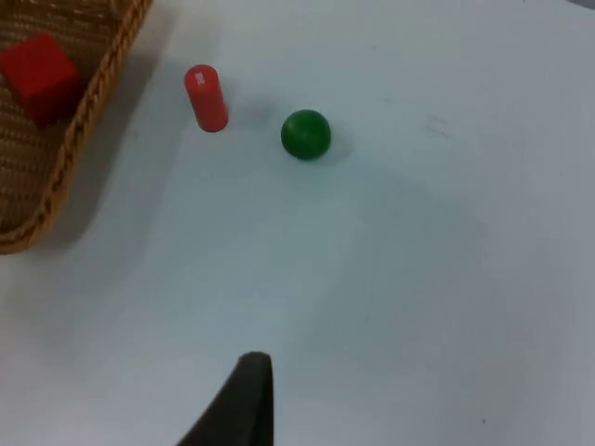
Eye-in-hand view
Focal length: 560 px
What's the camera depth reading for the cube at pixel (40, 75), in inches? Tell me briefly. Roughly 19.3 inches from the viewpoint.
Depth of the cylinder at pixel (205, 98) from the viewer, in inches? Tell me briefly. Depth: 19.4 inches.
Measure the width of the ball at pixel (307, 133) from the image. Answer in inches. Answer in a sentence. It measures about 1.7 inches.
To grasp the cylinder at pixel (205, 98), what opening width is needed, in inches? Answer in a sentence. It's about 1.2 inches across.
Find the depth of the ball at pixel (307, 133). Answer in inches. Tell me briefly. About 19.3 inches.
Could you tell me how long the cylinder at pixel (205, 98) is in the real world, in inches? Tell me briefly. 2.6 inches.
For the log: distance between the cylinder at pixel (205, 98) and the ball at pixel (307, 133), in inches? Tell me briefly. Straight line: 3.7 inches.
